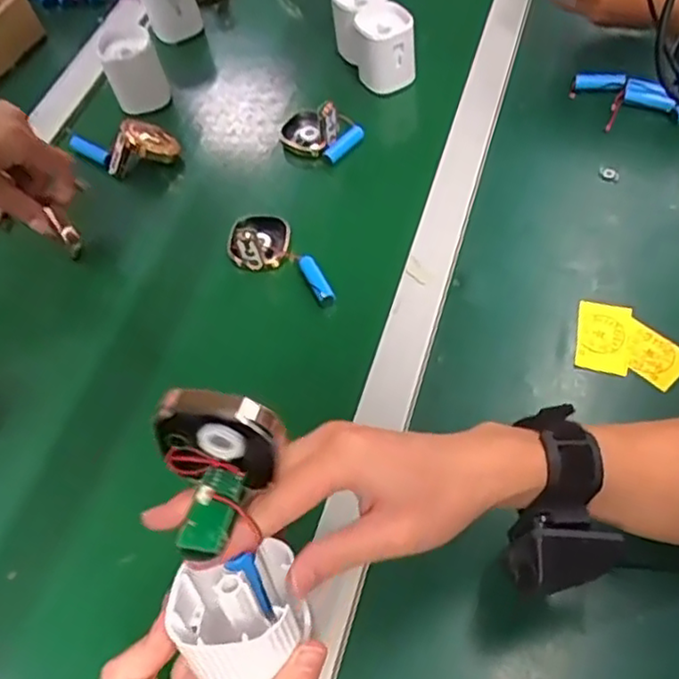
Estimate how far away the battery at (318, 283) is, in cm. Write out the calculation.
Edge pixels: (301, 255), (329, 304)
Actual size ~ 4.9 cm
Apparent size = sqrt((329 - 301)**2 + (304 - 255)**2) = 56 px
Focal length ~ 670 px
Distance from the camera = focal length * actual size / apparent size = 670 * 4.9 / 56 = 58.6 cm
